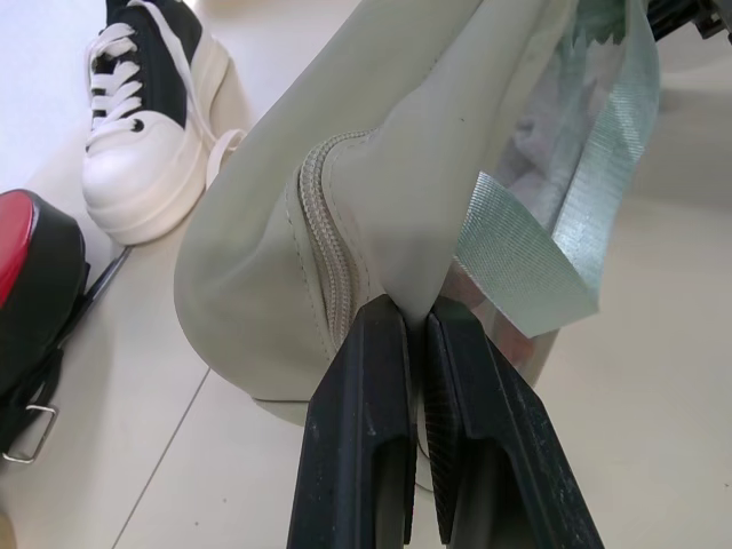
The camera is separated from the zipper track at (331, 253) by 0.101 m.
Judging by eye, the spot at pixel (195, 439) is 0.262 m from the camera.
The distance from the camera to the spot at pixel (173, 116) is 0.355 m.
The spot at pixel (287, 269) has a depth from the camera of 0.107 m.
Seen from the camera, the spot at pixel (432, 335) lies at a depth of 0.076 m.
Judging by eye, the spot at pixel (209, 60) is 0.436 m from the camera.
